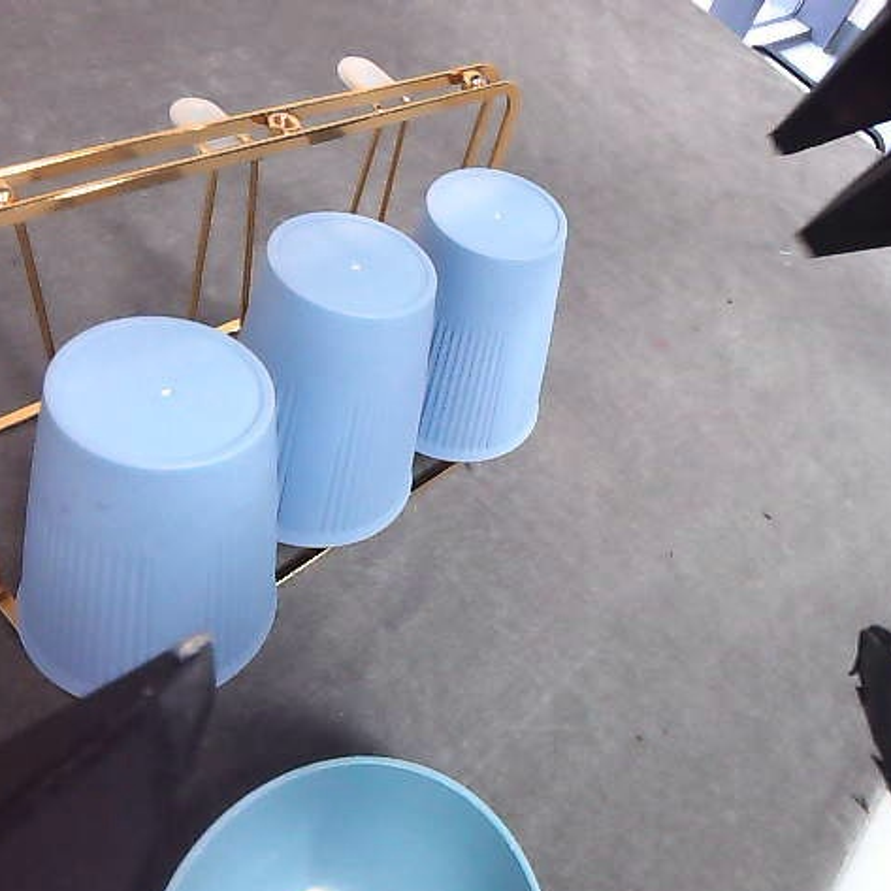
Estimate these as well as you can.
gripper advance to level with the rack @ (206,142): 6.8 inches
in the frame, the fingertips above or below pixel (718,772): above
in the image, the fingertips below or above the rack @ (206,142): below
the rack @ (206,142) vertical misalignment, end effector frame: up 2.7 inches
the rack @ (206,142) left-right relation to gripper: left
